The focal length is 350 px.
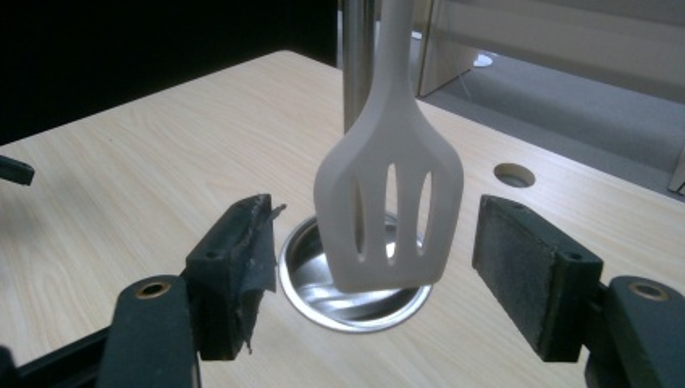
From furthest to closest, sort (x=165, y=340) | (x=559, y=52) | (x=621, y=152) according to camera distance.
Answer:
(x=621, y=152)
(x=559, y=52)
(x=165, y=340)

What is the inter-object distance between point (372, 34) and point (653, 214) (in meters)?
0.411

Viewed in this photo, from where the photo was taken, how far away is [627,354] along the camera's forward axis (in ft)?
0.179

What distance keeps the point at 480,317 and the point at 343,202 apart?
20.2 cm

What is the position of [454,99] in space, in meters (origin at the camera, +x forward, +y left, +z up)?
(1.895, -0.616, 0.518)

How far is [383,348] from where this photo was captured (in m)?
0.284

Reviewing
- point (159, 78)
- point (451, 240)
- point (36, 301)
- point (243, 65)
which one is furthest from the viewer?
point (159, 78)

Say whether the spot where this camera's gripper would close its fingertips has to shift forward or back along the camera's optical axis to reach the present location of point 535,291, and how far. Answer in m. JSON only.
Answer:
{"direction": "back", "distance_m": 0.036}

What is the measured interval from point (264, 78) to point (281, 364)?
502 mm

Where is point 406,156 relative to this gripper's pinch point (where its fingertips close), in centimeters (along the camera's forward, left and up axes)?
(5.9, -2.3, 2.7)

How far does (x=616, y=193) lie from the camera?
0.419 meters

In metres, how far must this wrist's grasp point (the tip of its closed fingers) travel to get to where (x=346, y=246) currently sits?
0.079

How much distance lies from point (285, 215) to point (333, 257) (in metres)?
0.204

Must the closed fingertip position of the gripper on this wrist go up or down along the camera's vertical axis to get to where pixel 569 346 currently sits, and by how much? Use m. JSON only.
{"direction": "down", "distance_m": 0.023}

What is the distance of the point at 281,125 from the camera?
0.518m

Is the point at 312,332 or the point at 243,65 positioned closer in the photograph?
the point at 312,332

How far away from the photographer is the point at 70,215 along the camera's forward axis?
1.259ft

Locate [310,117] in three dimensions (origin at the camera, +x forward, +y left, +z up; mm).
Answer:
(537, 46, 119)

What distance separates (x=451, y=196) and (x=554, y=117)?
6.423 feet

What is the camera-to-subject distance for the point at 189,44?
800 millimetres

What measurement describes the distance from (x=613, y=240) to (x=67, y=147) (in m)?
0.678

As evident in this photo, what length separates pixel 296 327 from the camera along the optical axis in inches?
11.63

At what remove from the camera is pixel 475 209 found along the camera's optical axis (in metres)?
0.397

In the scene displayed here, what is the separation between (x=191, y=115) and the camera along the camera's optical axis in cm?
53.3

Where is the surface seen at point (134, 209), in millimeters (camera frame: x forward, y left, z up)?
(390, 231, -16)

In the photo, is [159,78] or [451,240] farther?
[159,78]

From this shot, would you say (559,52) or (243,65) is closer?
(243,65)
